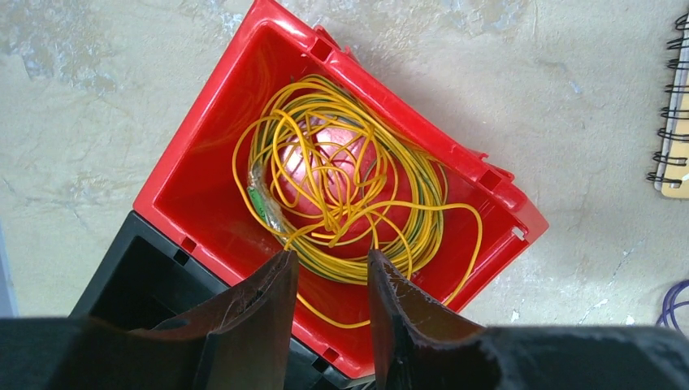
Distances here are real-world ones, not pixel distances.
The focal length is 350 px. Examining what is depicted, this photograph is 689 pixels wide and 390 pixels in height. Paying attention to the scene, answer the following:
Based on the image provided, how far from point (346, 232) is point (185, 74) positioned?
15.2 centimetres

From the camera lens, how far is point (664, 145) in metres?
0.20

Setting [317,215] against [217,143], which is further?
[317,215]

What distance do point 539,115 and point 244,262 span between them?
18.9cm

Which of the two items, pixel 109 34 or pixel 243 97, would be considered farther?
pixel 109 34

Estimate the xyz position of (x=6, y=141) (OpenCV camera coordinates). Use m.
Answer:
(-0.265, -0.044, 0.267)

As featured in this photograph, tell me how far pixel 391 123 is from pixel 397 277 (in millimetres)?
70

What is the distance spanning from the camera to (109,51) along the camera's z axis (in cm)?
23.8

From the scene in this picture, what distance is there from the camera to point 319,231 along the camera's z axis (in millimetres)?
233

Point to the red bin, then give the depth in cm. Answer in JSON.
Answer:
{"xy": [203, 171], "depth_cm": 18.5}

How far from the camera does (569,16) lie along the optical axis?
0.19 meters

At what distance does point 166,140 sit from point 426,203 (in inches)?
7.28

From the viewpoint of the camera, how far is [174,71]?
0.769 ft

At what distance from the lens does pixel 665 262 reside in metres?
0.22

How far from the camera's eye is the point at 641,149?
0.668 feet

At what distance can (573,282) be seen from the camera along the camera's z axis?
0.746 ft

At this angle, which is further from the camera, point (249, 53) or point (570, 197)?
point (570, 197)

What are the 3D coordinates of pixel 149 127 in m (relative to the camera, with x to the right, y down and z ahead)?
(-0.142, -0.051, 0.246)
